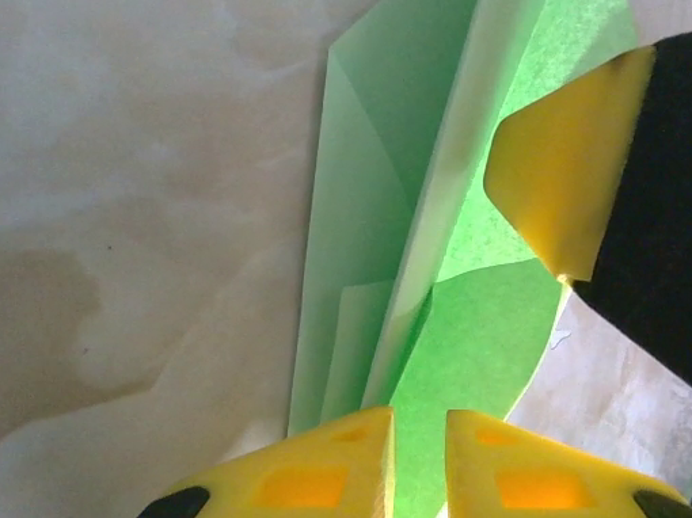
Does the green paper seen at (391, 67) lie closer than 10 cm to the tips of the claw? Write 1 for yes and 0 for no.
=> 1
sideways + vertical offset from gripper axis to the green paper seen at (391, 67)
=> left by 0.6 cm, then up by 5.6 cm
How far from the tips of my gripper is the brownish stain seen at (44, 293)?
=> 6.2 cm
